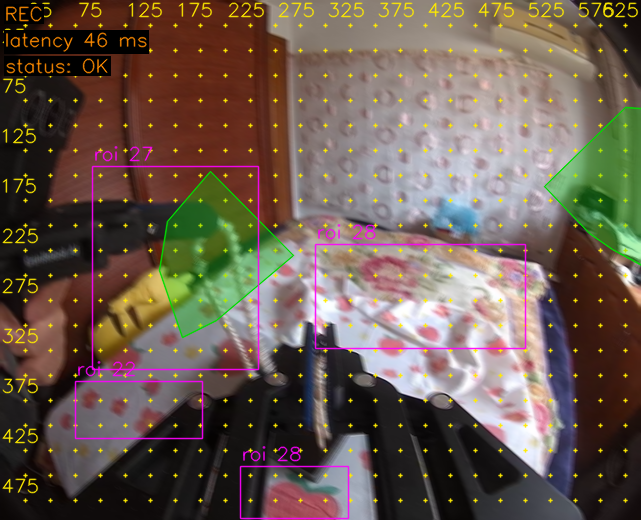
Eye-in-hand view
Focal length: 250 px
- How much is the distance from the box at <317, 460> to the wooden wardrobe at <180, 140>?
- Around 41 inches
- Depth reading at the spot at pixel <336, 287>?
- Around 38 inches
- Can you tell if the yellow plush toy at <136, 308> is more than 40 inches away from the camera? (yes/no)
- No
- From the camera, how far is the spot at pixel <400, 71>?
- Around 53 inches
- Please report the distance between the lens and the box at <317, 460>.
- Around 7 inches
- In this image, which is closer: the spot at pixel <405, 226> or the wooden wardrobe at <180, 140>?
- The wooden wardrobe at <180, 140>
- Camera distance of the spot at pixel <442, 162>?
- Around 62 inches
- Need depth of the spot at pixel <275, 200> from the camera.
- Around 53 inches
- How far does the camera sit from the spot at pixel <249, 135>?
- Around 42 inches
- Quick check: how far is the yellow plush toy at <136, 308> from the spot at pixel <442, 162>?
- Around 79 inches
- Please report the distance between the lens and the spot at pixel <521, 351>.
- Around 23 inches
